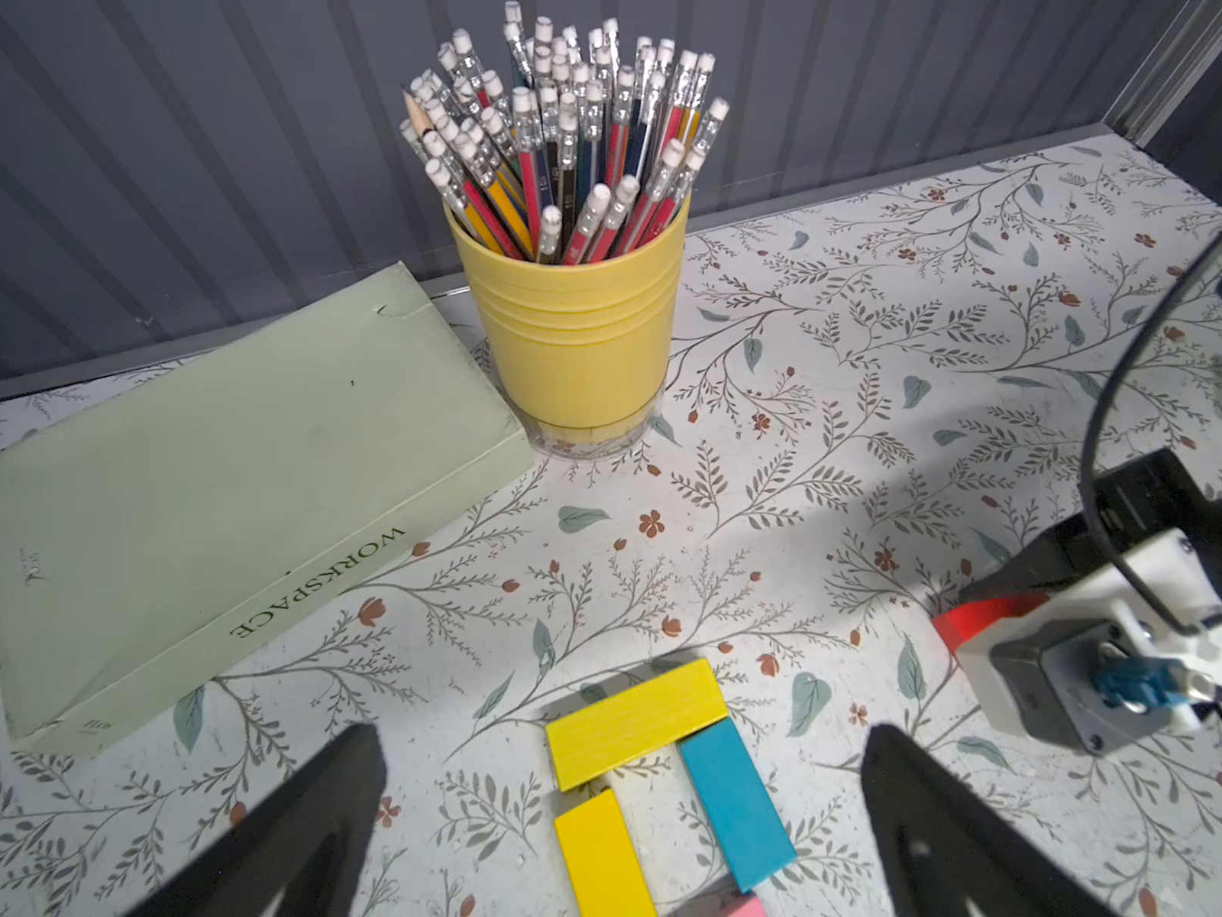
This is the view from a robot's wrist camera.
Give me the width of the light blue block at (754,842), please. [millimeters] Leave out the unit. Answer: 29
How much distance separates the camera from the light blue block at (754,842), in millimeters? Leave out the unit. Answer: 232
